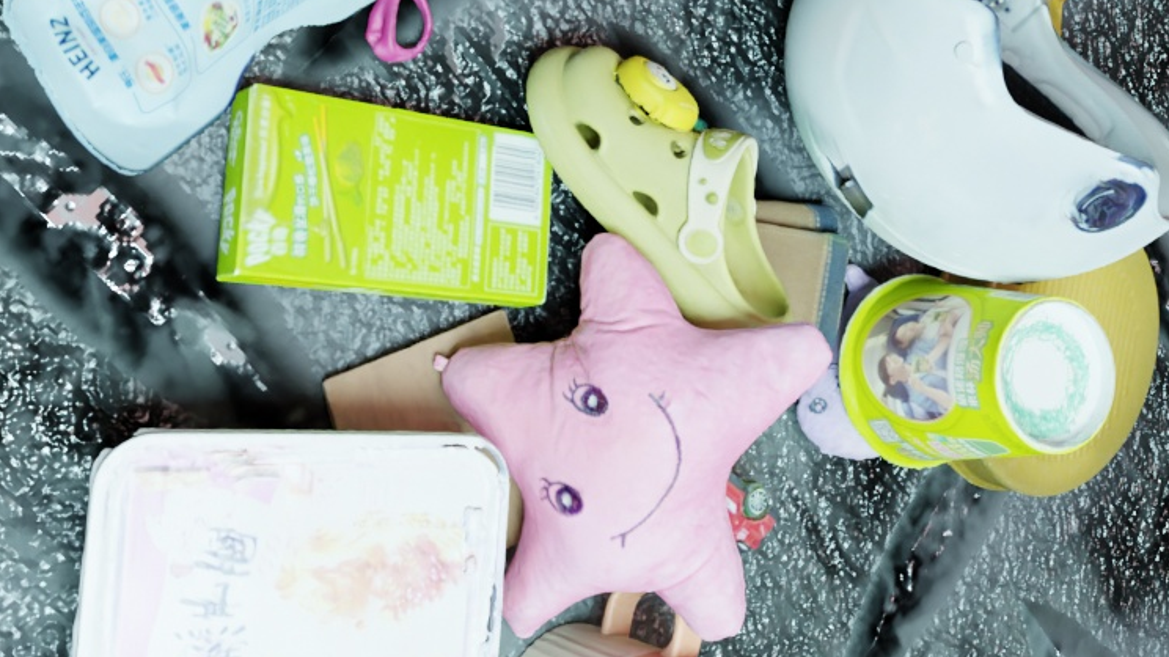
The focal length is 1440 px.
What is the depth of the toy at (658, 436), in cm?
67.3
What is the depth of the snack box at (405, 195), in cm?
66.9
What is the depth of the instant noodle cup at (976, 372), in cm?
78.3
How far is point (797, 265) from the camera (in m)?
0.787
